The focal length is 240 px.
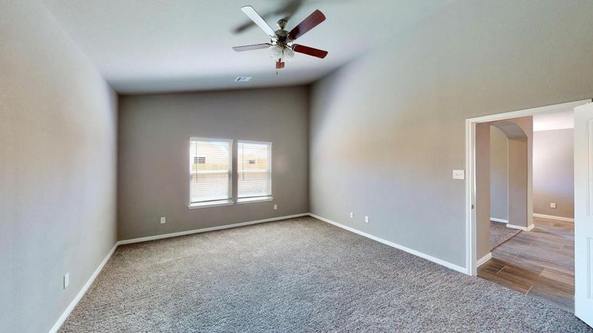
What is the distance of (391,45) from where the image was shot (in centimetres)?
394

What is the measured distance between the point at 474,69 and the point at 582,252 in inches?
83.7

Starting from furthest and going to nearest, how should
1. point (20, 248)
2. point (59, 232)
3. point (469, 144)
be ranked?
point (469, 144), point (59, 232), point (20, 248)

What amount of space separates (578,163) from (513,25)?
5.13ft

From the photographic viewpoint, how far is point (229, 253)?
3.65 m

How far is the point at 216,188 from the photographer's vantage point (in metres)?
4.99

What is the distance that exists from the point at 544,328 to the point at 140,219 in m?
5.35

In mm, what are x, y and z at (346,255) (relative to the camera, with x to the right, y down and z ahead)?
(753, 1335, 3610)

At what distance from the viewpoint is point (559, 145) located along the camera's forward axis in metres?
6.15

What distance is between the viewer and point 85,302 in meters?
2.33

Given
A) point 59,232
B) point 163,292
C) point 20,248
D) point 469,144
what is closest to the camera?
point 20,248

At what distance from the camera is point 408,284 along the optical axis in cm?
275

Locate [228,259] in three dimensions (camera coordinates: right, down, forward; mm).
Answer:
(-989, 1353, 3434)

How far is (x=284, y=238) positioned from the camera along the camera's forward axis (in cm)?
439

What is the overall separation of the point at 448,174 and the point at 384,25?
2.29 metres

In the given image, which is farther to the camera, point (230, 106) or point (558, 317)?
point (230, 106)

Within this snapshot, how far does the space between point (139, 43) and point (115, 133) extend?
7.06ft

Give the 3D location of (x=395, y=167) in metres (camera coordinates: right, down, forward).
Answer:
(1.63, 0.01, 3.94)

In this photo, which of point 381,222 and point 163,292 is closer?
point 163,292

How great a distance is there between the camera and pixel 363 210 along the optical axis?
4566 mm

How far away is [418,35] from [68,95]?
4.39 meters

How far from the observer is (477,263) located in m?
3.30

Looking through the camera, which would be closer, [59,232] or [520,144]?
[59,232]
